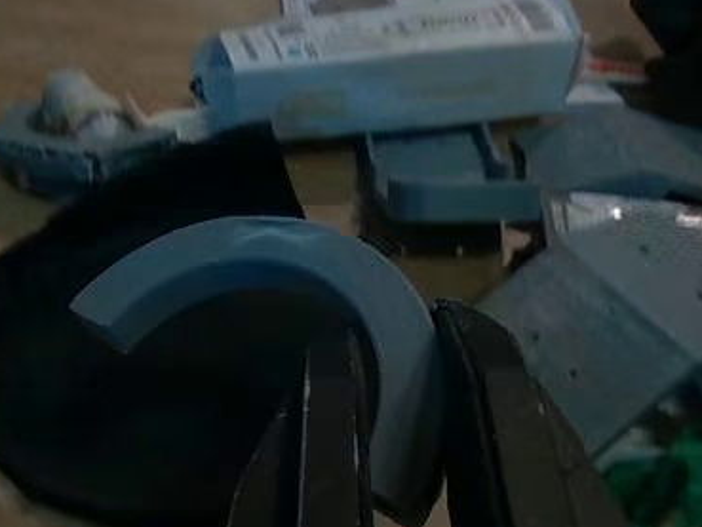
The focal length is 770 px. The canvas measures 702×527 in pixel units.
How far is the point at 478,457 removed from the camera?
0.256 ft

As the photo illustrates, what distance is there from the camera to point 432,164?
255 mm

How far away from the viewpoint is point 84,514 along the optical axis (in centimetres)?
16.6

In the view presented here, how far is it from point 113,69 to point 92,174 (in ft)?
0.25

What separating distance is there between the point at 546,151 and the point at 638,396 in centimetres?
11.0

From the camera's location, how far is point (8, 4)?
32.2cm

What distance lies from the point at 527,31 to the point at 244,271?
0.18 meters

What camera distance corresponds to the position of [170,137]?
245mm

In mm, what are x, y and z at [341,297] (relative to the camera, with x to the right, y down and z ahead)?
(-1, 4, 105)

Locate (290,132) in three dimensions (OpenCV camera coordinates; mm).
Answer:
(-20, -43, 254)

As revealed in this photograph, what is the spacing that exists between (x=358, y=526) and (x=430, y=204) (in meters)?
0.16

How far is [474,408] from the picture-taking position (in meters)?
0.08

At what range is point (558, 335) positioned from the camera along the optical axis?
177 mm

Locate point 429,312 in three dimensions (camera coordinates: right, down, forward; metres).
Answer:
(0.010, 0.007, 0.105)

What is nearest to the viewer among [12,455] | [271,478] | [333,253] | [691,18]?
[271,478]

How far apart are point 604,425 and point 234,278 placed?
0.09 metres

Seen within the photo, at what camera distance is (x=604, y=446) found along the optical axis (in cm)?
16.1

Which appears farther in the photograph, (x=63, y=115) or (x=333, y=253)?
(x=63, y=115)

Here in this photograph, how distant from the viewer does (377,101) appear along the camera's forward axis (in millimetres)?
253

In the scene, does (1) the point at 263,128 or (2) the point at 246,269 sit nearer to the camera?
(2) the point at 246,269

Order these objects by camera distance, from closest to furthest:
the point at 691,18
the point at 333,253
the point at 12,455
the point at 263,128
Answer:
the point at 333,253
the point at 12,455
the point at 263,128
the point at 691,18

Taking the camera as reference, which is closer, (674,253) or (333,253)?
(333,253)

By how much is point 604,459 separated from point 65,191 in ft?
0.56
